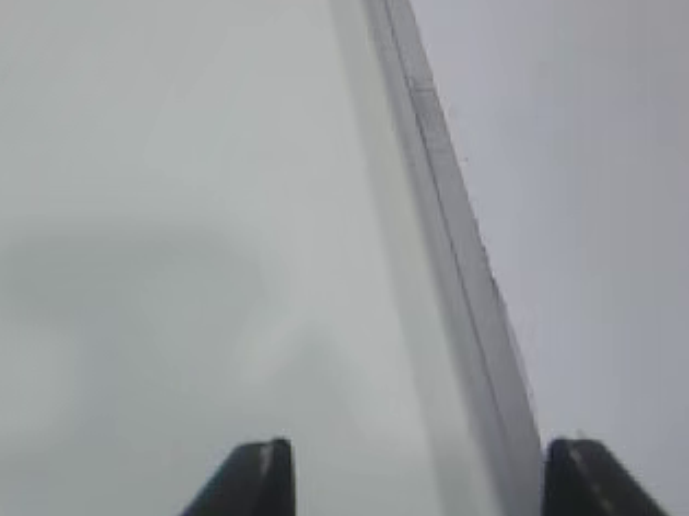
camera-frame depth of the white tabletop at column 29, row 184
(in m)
Roughly 0.341 m from the viewpoint.
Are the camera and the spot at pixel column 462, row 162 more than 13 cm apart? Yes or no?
yes
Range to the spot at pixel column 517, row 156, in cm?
It's 31.7 cm away.
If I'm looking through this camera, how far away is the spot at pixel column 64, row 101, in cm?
Depth: 36.0 cm.
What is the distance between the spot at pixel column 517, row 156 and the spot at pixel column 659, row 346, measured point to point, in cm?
Roughly 7.4 cm.
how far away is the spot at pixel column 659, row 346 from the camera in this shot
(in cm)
Estimated at 27.5 cm.
